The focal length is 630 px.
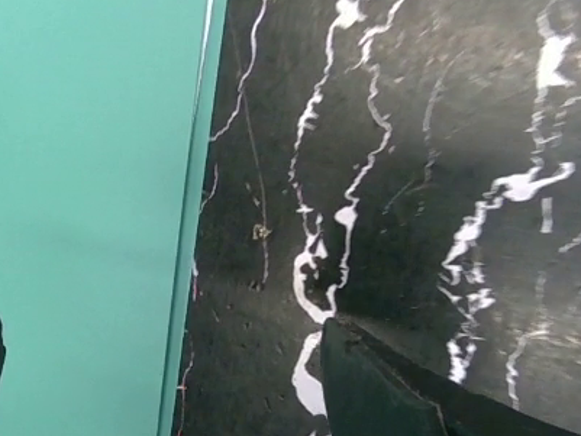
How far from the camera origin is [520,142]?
0.710 feet

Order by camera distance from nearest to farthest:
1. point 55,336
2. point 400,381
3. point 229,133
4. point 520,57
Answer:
point 400,381 → point 520,57 → point 229,133 → point 55,336

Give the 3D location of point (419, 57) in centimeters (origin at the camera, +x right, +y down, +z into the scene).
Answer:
(4.1, -5.2, 21.8)

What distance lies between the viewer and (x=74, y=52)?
0.237 metres

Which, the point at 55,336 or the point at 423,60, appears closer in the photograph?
the point at 423,60

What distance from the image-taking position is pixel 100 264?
24.8 centimetres

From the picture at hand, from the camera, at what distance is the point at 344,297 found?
0.769 feet

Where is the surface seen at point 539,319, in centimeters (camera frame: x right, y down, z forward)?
(8.2, 3.4, 22.3)

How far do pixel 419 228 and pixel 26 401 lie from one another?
0.185 m

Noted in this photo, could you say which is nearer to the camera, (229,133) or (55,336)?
(229,133)

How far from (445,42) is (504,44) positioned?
0.058 feet

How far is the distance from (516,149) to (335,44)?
0.068 meters

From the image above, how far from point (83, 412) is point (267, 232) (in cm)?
11.5

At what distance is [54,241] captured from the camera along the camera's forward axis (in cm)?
25.1

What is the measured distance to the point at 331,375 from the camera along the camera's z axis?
139 millimetres

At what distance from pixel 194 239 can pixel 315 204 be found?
4.8cm

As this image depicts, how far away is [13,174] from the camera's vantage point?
25.1cm

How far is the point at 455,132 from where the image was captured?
0.220m

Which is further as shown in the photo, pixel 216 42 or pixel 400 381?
pixel 216 42

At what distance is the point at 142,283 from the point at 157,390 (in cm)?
4.6

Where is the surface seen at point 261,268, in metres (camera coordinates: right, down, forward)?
(-0.012, 0.019, 0.239)

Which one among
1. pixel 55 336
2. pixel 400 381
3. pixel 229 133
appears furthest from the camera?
pixel 55 336

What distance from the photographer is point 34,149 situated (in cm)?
24.7
